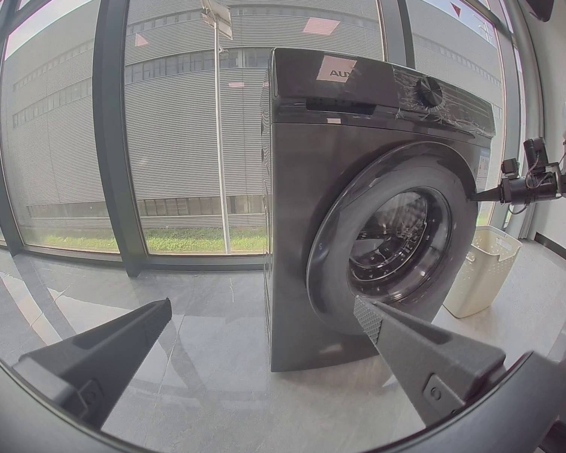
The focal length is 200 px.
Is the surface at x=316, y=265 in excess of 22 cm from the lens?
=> Yes
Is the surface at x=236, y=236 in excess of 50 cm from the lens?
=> Yes
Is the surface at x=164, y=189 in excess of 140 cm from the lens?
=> No
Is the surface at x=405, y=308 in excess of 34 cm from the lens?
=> Yes
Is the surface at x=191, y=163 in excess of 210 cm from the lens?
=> No
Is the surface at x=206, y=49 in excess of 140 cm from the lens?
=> No
